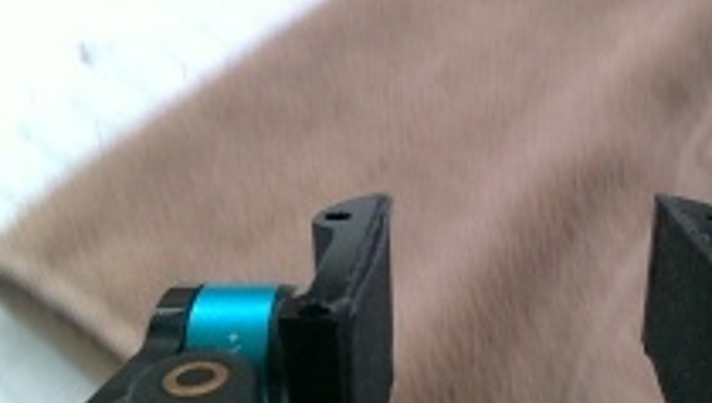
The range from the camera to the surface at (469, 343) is 19.6 cm.
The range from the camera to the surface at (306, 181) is 24.6 cm.
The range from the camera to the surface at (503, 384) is 18.9 cm.
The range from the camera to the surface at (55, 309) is 21.2 cm.
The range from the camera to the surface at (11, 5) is 30.8 cm.
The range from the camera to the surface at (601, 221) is 22.6 cm.
